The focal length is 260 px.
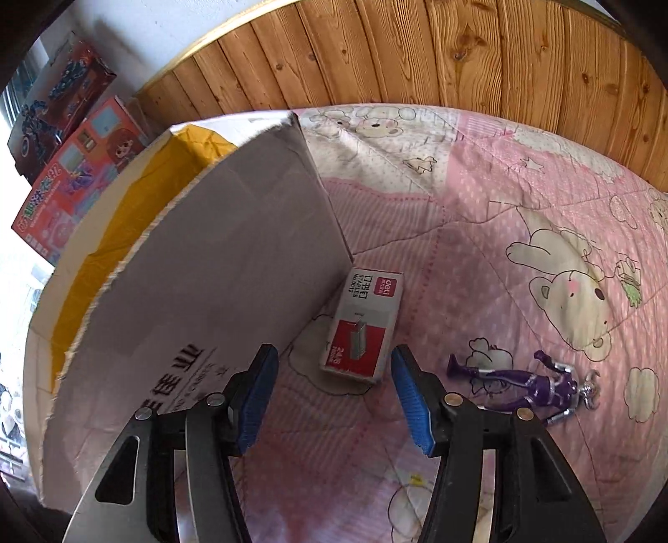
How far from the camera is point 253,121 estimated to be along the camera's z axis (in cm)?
10.8

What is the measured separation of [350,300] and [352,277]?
0.056 ft

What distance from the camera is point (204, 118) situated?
0.479m

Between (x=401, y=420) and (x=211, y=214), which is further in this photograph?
(x=401, y=420)

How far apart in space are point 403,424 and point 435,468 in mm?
34

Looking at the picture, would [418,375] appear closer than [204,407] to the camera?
No

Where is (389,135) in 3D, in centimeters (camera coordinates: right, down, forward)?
(6.8, -18.0, 27.1)

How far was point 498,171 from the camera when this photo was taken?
0.199 m

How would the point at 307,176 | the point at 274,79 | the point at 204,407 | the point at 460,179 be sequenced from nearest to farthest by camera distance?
the point at 204,407, the point at 307,176, the point at 460,179, the point at 274,79

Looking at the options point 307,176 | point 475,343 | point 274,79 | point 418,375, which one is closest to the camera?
point 418,375

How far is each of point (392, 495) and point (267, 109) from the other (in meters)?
0.579

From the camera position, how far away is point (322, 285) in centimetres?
16.5

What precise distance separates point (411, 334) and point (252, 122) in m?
0.152

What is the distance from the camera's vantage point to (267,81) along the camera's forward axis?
0.349 metres

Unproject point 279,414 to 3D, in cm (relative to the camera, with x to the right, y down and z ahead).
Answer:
(-3.5, 8.5, 14.8)

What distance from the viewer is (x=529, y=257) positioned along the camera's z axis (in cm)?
15.0

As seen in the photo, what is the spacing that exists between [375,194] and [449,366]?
15.9cm

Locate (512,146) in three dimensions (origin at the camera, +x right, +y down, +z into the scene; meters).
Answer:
(0.206, -0.158, 0.213)

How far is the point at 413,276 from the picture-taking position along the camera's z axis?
0.171 metres

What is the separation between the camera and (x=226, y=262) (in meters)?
0.099

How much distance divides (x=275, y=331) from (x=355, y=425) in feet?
0.241

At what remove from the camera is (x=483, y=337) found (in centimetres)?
13.6

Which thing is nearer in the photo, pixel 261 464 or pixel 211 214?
pixel 211 214
